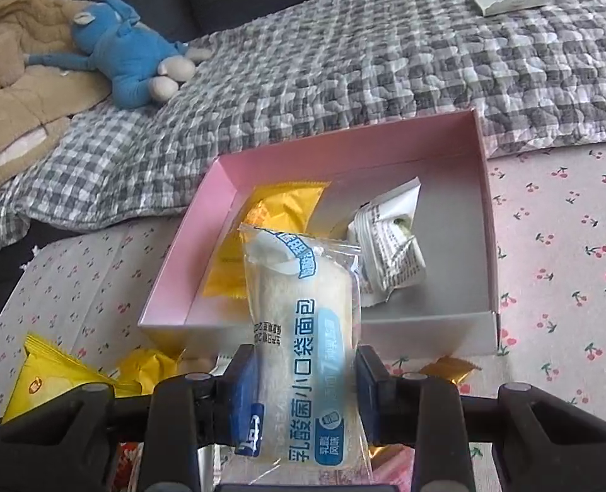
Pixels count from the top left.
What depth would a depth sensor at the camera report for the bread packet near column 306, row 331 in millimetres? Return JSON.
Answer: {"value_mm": 136}
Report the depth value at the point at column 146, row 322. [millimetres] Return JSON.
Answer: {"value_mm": 336}
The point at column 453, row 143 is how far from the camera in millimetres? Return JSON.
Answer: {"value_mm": 376}
